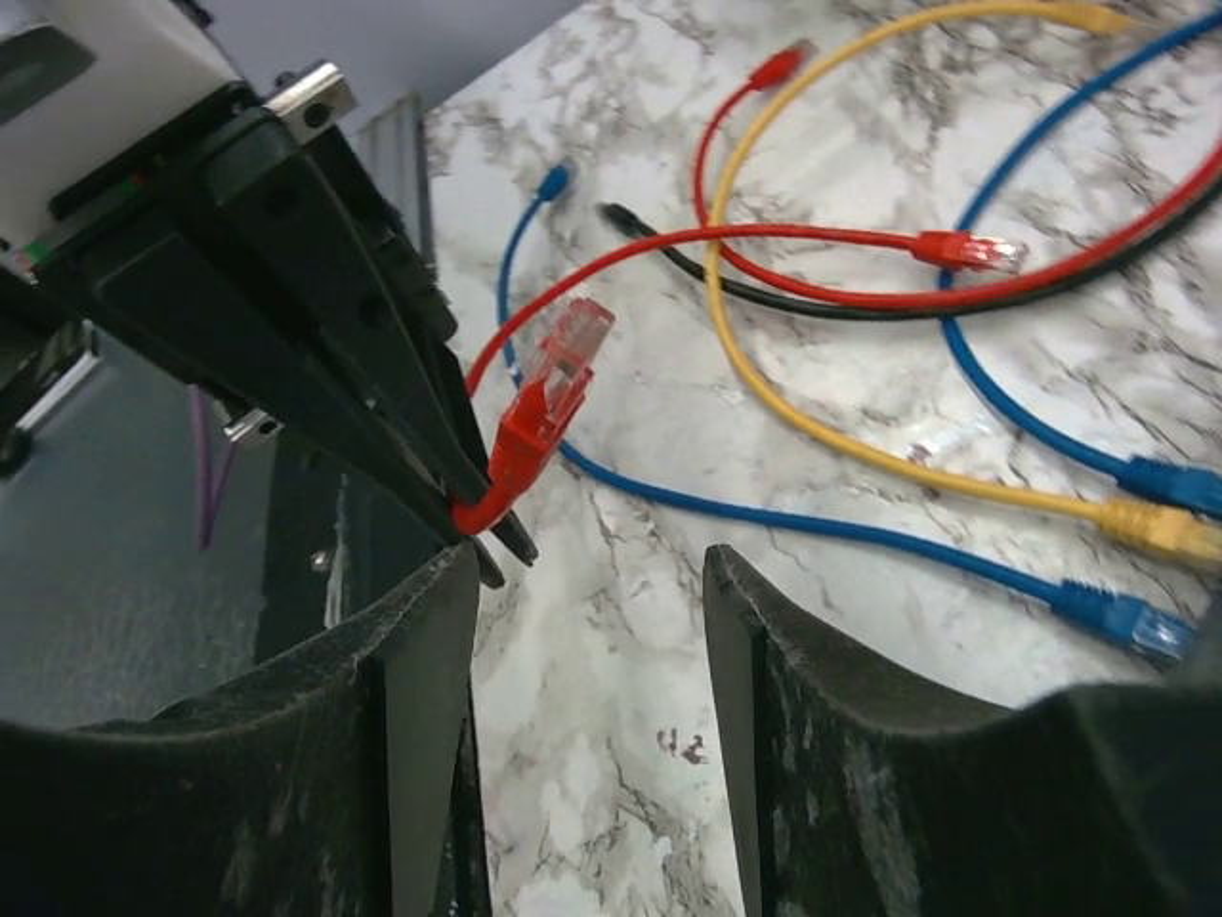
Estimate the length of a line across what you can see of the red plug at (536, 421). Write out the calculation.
Real span: about 1.0 cm
Endpoints: (510, 407), (563, 435)
Apparent span = sqrt((563 - 510)^2 + (435 - 407)^2) = 60 px
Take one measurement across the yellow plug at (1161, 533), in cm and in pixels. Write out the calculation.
Real span: about 1.5 cm
Endpoints: (1156, 554), (1168, 506)
Apparent span = sqrt((1168 - 1156)^2 + (554 - 506)^2) = 49 px
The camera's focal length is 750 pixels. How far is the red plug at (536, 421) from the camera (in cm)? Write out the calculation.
Distance = focal length * real span / apparent span = 750 * 1.0 / 60 = 12.5 cm
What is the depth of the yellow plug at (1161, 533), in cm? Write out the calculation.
Distance = focal length * real span / apparent span = 750 * 1.5 / 49 = 23.0 cm
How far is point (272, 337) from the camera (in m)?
0.170
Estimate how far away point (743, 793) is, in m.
0.098
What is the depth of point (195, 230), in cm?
16.1
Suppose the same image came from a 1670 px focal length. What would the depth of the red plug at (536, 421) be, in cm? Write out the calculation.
Distance = focal length * real span / apparent span = 1670 * 1.0 / 60 = 27.8 cm
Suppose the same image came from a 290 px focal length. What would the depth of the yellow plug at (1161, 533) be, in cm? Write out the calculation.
Distance = focal length * real span / apparent span = 290 * 1.5 / 49 = 8.9 cm
